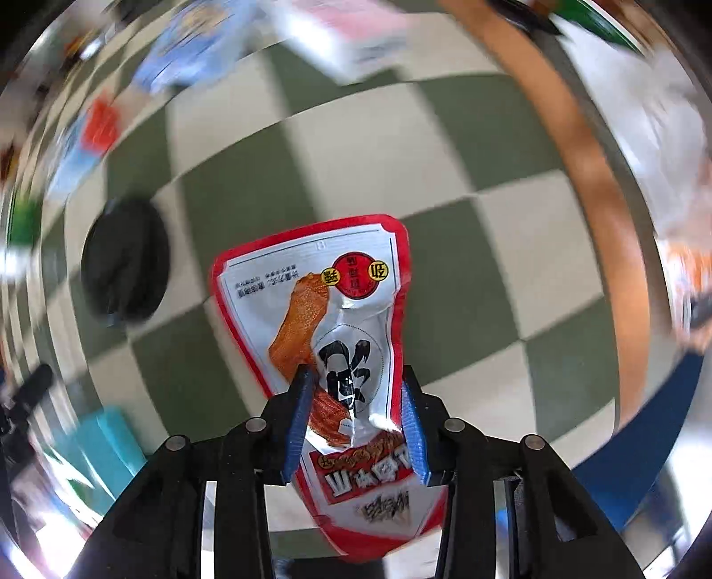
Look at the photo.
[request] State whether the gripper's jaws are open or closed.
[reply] The jaws are partly open, with a gap between the two fingers.
[request] Tell me the distance from the viewpoint to the spot at pixel (144, 348). [cm] Roughly is fine.
[reply] Approximately 12 cm
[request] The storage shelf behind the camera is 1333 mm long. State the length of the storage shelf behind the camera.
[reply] 1333 mm
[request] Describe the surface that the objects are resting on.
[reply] They are on a green and off-white checkered surface.
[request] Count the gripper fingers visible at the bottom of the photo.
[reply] There are two gripper fingers.
[request] is the spot at pixel (254, 383) further away than 20 cm from cam
Return a boolean.
[reply] False
[request] What's the camera depth reading for the red-and-white snack packet near (329, 339), in cm? Roughly is fine.
[reply] Approximately 12 cm
[request] Can you estimate how far the red-and-white snack packet near (329, 339) is from the spot at pixel (204, 338), in cm? Roughly is fine.
[reply] Approximately 6 cm
